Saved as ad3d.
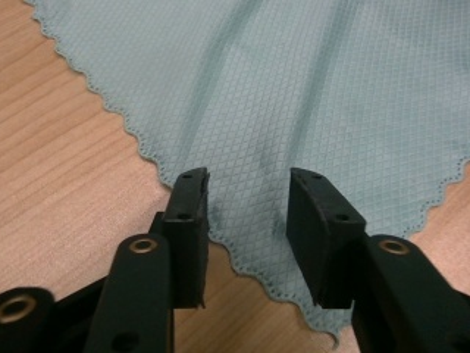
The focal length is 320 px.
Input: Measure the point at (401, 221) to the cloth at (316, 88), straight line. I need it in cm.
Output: 6.1 cm
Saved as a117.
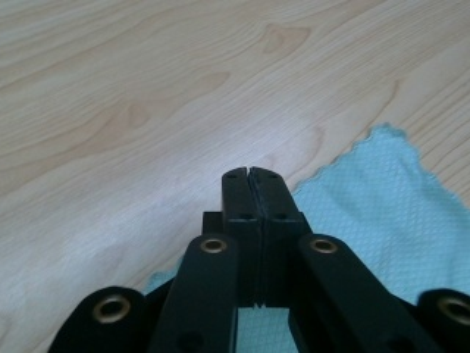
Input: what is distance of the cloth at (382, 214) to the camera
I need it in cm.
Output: 15.8 cm
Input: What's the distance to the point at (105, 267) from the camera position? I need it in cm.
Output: 13.1 cm
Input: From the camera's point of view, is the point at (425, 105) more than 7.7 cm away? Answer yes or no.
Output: Yes
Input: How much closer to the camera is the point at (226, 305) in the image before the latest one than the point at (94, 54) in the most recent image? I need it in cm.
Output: 7.7 cm
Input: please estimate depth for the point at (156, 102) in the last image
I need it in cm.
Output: 16.9 cm
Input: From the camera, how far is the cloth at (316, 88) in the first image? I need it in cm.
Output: 13.2 cm
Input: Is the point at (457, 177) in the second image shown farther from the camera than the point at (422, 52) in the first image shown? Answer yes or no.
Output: Yes
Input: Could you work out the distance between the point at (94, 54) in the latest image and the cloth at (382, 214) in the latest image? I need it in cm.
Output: 17.7 cm
